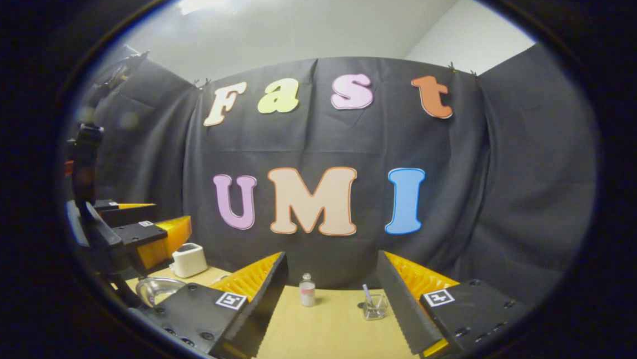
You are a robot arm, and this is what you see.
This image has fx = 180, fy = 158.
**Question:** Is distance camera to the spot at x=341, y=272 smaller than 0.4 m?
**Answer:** Nope

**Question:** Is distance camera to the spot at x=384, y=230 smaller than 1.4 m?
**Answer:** Yep

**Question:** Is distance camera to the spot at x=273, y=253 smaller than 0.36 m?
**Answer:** Nope

